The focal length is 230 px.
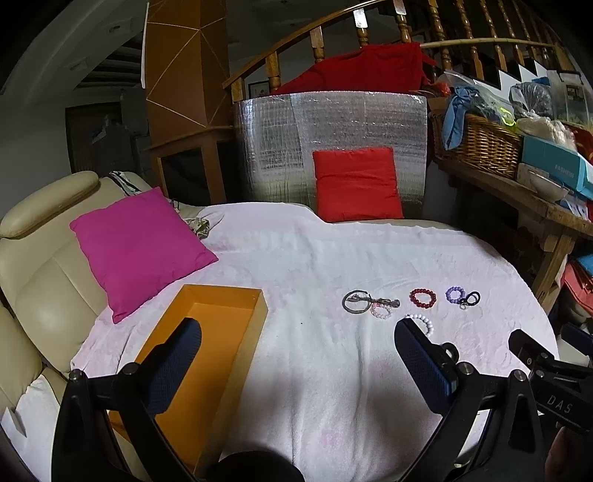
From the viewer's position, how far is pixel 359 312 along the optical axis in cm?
44.2

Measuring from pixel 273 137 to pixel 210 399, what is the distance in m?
1.156

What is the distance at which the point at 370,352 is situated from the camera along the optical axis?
35.5 cm

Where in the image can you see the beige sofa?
[33, 282]

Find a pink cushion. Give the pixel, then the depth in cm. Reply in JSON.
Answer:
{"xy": [141, 248], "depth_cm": 55.2}

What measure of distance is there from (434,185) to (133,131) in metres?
5.224

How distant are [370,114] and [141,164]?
4533mm

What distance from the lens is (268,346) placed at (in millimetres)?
394

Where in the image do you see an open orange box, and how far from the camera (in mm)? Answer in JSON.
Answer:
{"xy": [208, 356], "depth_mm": 372}

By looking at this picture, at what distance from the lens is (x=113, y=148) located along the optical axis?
2.815 meters

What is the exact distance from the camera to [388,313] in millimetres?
426

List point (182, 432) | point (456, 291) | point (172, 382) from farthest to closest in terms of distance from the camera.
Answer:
point (456, 291), point (182, 432), point (172, 382)

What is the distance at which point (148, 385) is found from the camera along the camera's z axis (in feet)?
0.187

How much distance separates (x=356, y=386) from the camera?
1.004 ft

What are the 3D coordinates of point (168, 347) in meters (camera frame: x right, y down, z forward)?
(-0.054, 0.039, 0.079)

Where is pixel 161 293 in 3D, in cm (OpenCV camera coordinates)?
(-38.2, 11.1, 56.0)

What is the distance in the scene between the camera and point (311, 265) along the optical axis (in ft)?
2.029

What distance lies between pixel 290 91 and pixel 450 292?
1.117 m

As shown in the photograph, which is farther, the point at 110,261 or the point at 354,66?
the point at 354,66

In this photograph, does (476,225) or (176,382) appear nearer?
(176,382)
